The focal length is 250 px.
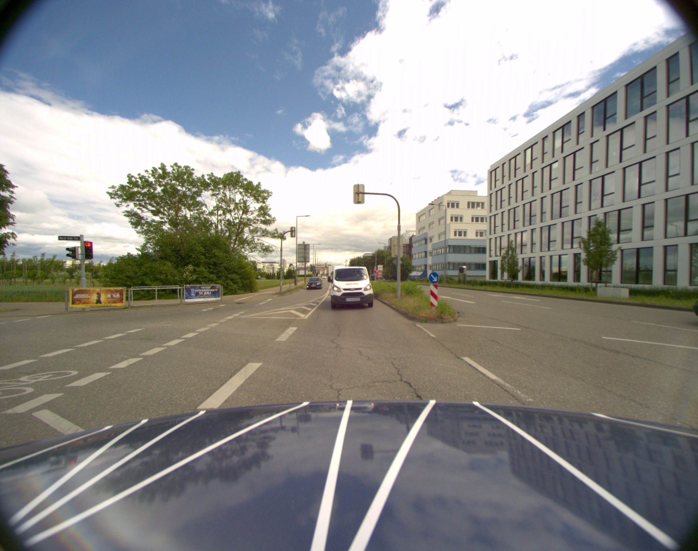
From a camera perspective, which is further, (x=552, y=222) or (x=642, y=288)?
(x=552, y=222)

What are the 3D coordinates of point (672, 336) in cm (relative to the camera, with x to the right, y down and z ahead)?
(779, 141, 593)

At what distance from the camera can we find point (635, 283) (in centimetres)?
2022

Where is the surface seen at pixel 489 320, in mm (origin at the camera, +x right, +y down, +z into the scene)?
(4849, 1455, 8533)

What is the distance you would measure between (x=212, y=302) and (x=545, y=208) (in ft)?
119

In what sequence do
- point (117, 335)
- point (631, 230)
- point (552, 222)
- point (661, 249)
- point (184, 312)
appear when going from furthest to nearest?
point (552, 222)
point (631, 230)
point (661, 249)
point (184, 312)
point (117, 335)

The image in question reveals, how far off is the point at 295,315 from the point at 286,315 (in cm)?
40

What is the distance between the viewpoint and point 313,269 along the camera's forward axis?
67362 mm

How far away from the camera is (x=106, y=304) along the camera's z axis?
11404mm

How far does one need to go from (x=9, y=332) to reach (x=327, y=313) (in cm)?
1037

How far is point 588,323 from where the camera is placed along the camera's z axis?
24.6ft

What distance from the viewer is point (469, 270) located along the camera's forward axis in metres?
53.7

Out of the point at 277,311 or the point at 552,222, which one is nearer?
the point at 277,311

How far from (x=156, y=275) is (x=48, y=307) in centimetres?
545

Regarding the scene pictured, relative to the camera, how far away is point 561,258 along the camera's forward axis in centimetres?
2682

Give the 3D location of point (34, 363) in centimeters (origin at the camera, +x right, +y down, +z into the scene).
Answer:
(-655, 176, 508)

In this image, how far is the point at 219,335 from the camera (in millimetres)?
7115

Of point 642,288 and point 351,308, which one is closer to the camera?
point 351,308

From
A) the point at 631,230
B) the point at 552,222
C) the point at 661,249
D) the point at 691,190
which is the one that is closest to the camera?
the point at 691,190

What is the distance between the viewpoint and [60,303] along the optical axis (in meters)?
16.2

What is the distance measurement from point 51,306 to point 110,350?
15.3 meters

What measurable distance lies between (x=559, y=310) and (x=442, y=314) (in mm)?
6040

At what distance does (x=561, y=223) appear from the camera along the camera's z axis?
26716mm
